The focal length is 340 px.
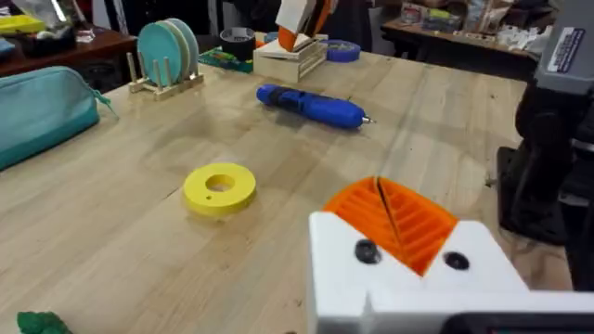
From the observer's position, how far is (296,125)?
1.926 feet

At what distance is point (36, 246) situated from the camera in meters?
0.35

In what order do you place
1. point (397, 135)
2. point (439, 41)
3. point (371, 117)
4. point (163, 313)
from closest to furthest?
1. point (163, 313)
2. point (397, 135)
3. point (371, 117)
4. point (439, 41)

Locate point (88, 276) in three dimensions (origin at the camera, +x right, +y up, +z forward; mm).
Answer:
(-198, -102, 325)

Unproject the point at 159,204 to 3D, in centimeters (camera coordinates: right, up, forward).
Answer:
(-16.5, -4.2, 41.2)

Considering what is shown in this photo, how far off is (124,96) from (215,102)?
0.578 ft

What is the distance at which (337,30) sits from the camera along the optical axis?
1429 millimetres

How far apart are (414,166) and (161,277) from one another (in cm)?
37.1

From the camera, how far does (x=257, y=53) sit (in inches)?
29.42

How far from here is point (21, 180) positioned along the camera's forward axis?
0.43 metres

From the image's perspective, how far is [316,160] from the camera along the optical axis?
1.650 ft

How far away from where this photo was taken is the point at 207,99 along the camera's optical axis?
0.66 metres

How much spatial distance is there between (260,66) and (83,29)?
1.01 metres

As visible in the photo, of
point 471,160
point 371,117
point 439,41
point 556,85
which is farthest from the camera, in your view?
point 439,41

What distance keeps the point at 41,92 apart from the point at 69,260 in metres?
0.28

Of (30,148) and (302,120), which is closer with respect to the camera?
(30,148)

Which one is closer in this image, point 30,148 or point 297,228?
point 297,228

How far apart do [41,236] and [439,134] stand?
588 millimetres

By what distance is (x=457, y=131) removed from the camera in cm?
60.1

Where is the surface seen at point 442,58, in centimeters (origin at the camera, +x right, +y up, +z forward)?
(70.8, 53.4, 161.9)

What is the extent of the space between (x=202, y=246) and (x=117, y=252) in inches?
3.37

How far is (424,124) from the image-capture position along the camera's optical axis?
614 millimetres

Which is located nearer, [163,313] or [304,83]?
[163,313]
